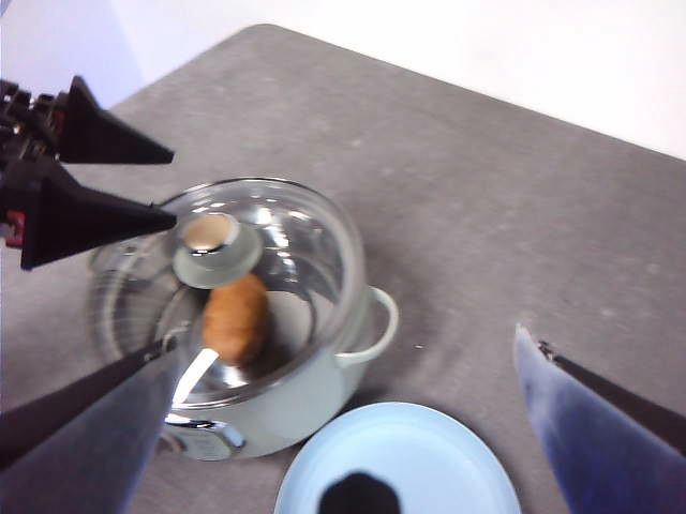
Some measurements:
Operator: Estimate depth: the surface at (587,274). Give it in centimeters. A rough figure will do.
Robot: 54 cm
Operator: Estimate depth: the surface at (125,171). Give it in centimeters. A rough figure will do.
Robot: 73 cm
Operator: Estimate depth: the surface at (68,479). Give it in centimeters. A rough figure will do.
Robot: 5 cm
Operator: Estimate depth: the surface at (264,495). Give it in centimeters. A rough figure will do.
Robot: 6 cm
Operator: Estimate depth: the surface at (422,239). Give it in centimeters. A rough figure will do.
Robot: 60 cm
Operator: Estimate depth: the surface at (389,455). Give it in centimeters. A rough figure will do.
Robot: 10 cm
